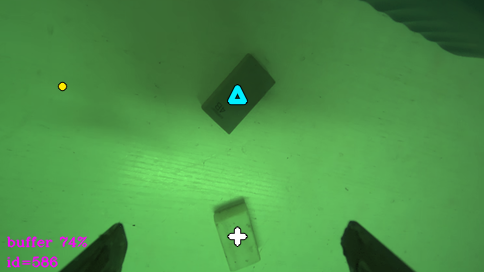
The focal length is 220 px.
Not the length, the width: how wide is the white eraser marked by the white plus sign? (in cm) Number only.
2.5

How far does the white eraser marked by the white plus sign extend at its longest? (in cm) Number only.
4.8

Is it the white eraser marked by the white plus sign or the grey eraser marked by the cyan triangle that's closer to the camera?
grey eraser

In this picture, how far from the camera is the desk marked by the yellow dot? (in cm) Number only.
12.8

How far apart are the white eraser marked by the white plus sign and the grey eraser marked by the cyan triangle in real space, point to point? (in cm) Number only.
9.7

